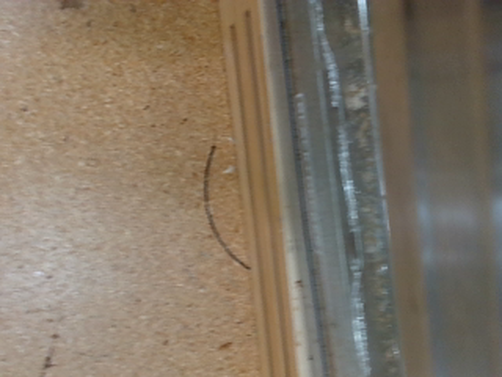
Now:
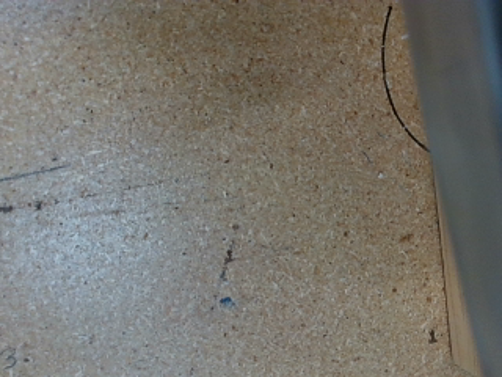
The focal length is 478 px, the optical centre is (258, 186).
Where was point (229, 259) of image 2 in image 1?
[48, 365]
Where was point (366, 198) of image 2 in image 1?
[187, 310]
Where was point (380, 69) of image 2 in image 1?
[202, 198]
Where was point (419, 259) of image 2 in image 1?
[238, 365]
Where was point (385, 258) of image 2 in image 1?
[204, 364]
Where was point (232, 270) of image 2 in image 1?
[51, 375]
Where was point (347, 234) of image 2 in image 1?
[167, 343]
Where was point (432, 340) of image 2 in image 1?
out of view
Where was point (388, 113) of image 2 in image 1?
[209, 236]
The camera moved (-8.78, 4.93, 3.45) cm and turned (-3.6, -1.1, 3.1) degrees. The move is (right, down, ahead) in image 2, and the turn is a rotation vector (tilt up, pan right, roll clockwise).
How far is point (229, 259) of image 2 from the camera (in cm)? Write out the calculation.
In image 1: (48, 365)
Lens distortion: small
With the camera's turn undone = (48, 365) rotated by (3.6, 1.1, -3.1) degrees = (72, 341)
Parallax in x = 72 − 229 = -157 px
Pixels from centre = 72 − 258 = -186 px
Depth = (focal length × move right − pixels from centre × move ahead) / parallax = (478 × (-8.78) − (-186) × 3.45) / (-157) = (-4196.84 − (-641.7)) / (-157) = -3555.14 / (-157) = 22.6 cm
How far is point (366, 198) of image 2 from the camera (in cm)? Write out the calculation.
In image 1: (187, 310)
Lens distortion: small
With the camera's turn undone = (187, 310) rotated by (3.6, 1.1, -3.1) degrees = (203, 281)
Parallax in x = 203 − 366 = -163 px
Pixels from centre = 203 − 258 = -55 px
Depth = (focal length × move right − pixels from centre × move ahead) / parallax = (478 × (-8.78) − (-55) × 3.45) / (-163) = (-4196.84 − (-189.75)) / (-163) = -4007.09 / (-163) = 24.6 cm
